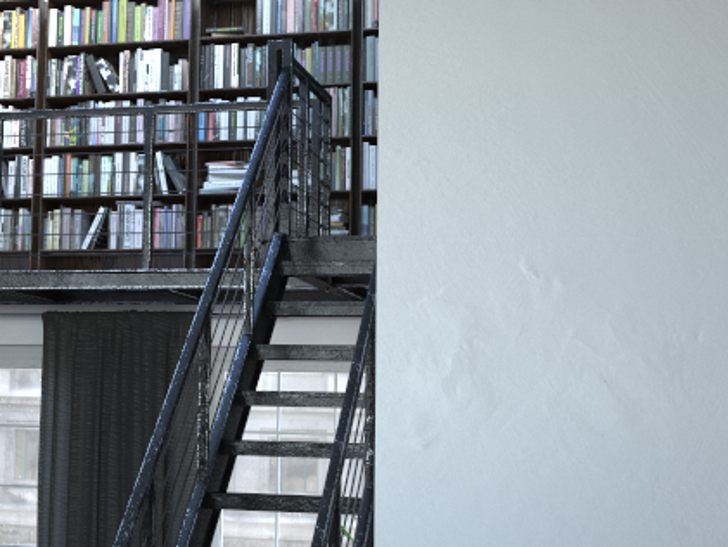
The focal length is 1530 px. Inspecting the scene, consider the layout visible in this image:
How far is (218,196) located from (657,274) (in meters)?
5.03

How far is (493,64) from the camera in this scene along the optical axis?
355 cm

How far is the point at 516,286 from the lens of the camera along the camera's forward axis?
11.4 feet

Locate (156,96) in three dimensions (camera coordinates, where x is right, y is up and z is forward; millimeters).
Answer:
(-1142, 980, 8382)

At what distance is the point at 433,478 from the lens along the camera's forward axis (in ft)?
11.4

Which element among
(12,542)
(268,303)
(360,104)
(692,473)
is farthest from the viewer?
(12,542)

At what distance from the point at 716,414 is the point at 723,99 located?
679mm

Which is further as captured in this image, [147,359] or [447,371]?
[147,359]

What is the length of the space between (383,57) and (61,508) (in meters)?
5.36

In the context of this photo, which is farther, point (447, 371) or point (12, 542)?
point (12, 542)

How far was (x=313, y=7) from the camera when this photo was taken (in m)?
8.19

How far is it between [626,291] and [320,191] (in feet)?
15.5

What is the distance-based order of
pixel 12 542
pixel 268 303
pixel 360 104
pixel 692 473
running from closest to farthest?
pixel 692 473, pixel 268 303, pixel 360 104, pixel 12 542

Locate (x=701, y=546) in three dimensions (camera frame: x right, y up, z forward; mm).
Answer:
(701, -572, 3360)

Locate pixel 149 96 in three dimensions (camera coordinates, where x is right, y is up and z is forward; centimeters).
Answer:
(-118, 98, 838)

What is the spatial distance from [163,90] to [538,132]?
505 cm

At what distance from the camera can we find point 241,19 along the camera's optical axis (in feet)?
28.0

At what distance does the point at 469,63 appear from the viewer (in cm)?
356

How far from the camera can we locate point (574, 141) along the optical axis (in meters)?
3.50

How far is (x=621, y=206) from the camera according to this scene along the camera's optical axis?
136 inches

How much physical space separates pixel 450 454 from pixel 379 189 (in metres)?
0.62

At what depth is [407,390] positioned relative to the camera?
3.51m
